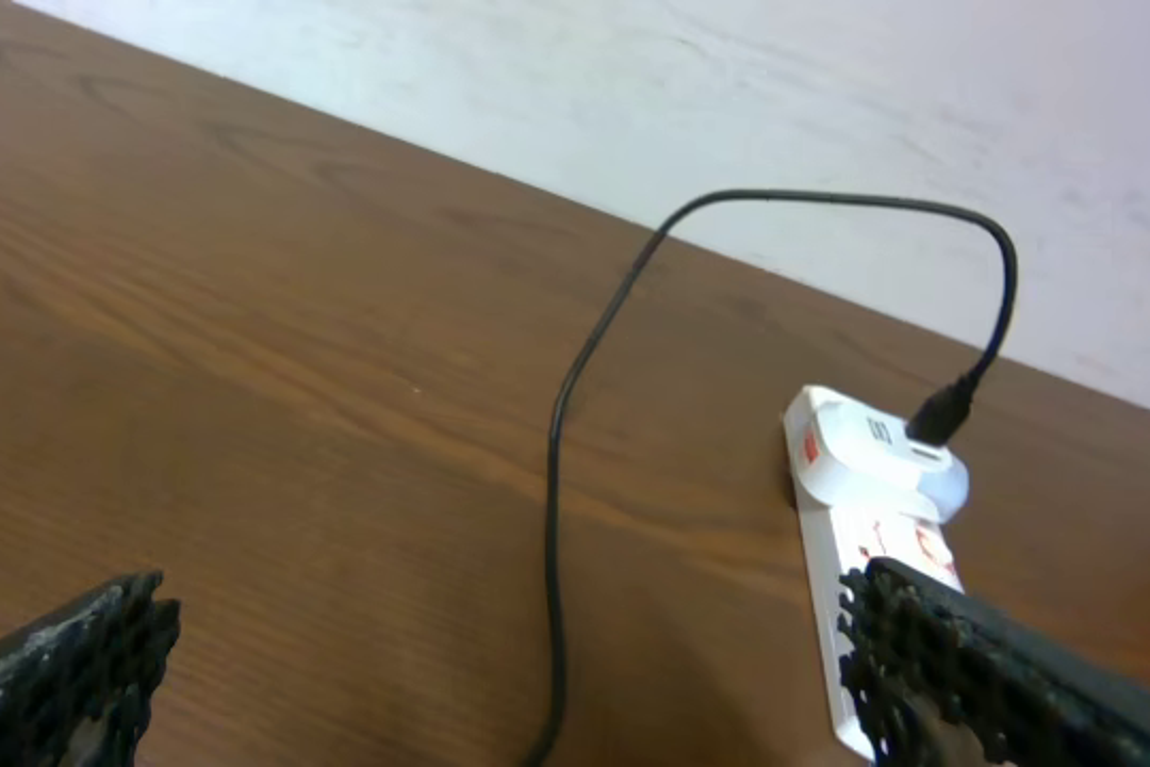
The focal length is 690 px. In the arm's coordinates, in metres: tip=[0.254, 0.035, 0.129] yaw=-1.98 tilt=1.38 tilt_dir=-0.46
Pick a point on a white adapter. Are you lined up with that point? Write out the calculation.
White adapter: at (882, 486)
Where the gripper would land if lowered straight down: below the picture
Gap right in the picture ≈ 0.199 m
Gap up in the picture ≈ 0.162 m
Picture right, in the arm's axes = (cos(yaw), sin(yaw)) = (cos(-1.98), sin(-1.98)) = (-0.398, -0.917)
Picture up, in the arm's axes = (-sin(yaw), cos(yaw)) = (0.917, -0.398)
Move = gap right × picture right + gap up × picture up = 0.199 × (-0.398, -0.917) + 0.162 × (0.917, -0.398) = (0.069, -0.247) m
New position = tip + move = (0.254, 0.035) + (0.069, -0.247) = (0.323, -0.212) m
Distance to move = √(0.069² + (-0.247)²) = 0.256 m
Lined up (within 0.02 m)? 0.256 ≥ 0.02, so no
